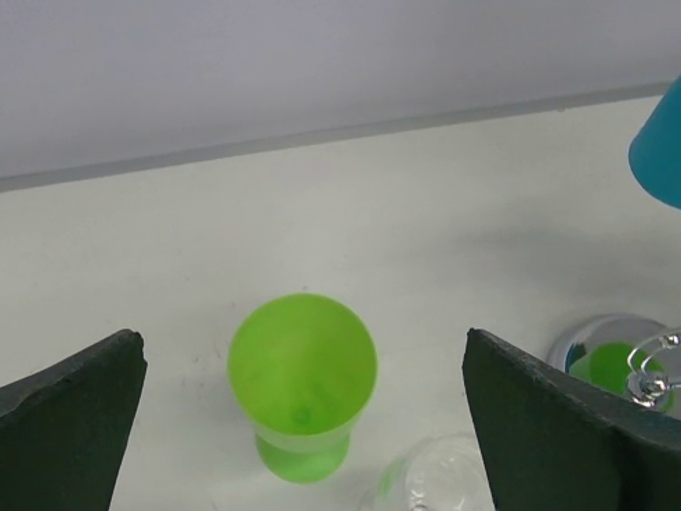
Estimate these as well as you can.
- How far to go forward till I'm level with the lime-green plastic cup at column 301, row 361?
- 10.7 centimeters
